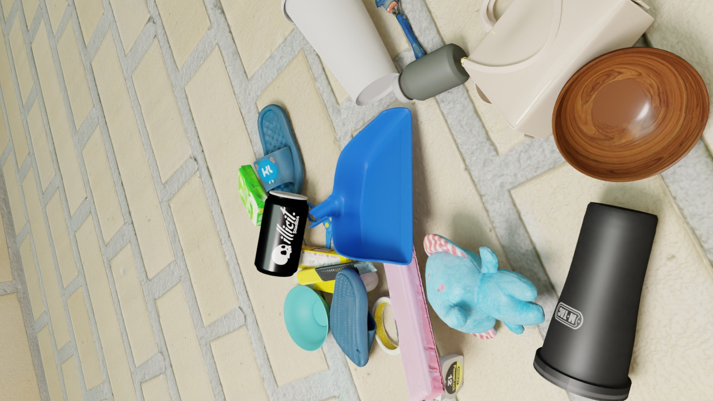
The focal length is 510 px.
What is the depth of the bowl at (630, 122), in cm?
56.3
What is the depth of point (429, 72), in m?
0.713
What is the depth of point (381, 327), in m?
0.825
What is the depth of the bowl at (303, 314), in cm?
95.8
